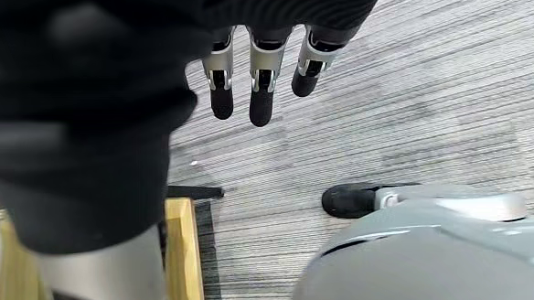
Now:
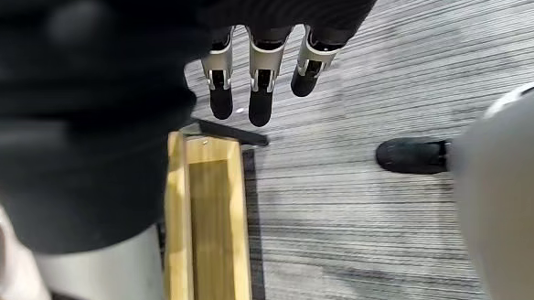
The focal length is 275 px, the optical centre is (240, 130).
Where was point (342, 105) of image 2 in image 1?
[288, 155]
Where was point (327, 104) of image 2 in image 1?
[275, 154]
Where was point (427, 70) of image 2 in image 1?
[357, 121]
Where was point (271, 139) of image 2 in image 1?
[225, 190]
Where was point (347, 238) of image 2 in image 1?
hidden
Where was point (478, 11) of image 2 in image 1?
[395, 67]
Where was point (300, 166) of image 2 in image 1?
[254, 216]
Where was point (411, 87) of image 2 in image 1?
[346, 136]
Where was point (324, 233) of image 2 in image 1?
[282, 286]
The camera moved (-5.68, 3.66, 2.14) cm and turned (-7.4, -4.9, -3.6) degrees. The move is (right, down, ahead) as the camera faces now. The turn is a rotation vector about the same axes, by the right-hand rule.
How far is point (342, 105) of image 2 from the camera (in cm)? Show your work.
Same point in image 1: (288, 155)
Lens distortion: small
Without the rotation = (288, 155) rotated by (7.4, 4.9, 3.6) degrees = (312, 123)
Parallax in x = 312 - 342 = -30 px
Pixels from centre = 312 - 240 = 72 px
Depth = (focal length · move right - pixels from centre · move ahead) / parallax = (275 · (-5.68) - 72 · 2.14) / (-30) = (-1562 - 154.08) / (-30) = -1716.08 / (-30) = 57.2 cm
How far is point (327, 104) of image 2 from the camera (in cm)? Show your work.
Same point in image 1: (275, 154)
Lens distortion: small
Without the rotation = (275, 154) rotated by (7.4, 4.9, 3.6) degrees = (299, 121)
Parallax in x = 299 - 327 = -28 px
Pixels from centre = 299 - 240 = 59 px
Depth = (focal length · move right - pixels from centre · move ahead) / parallax = (275 · (-5.68) - 59 · 2.14) / (-28) = (-1562 - 126.26) / (-28) = -1688.26 / (-28) = 60.3 cm
